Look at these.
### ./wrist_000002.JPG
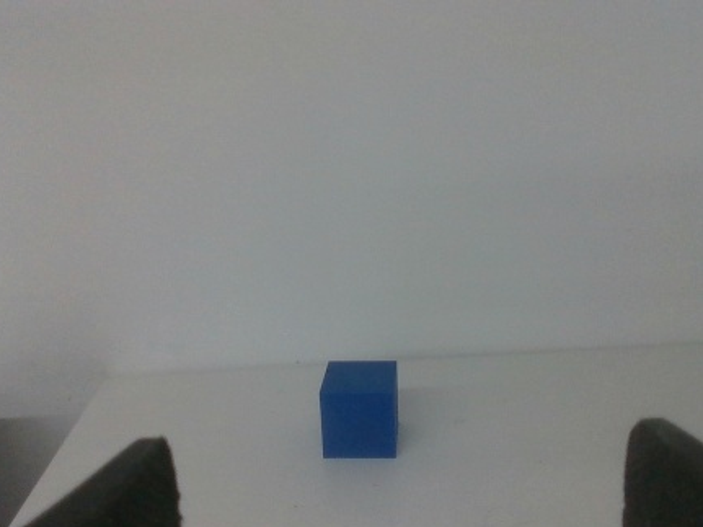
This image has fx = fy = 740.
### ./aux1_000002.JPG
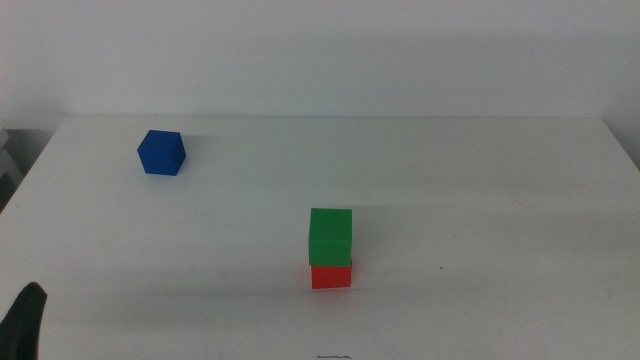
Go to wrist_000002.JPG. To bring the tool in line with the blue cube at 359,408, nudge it left.
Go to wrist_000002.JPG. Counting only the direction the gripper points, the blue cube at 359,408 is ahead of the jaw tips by 34.0 centimeters.
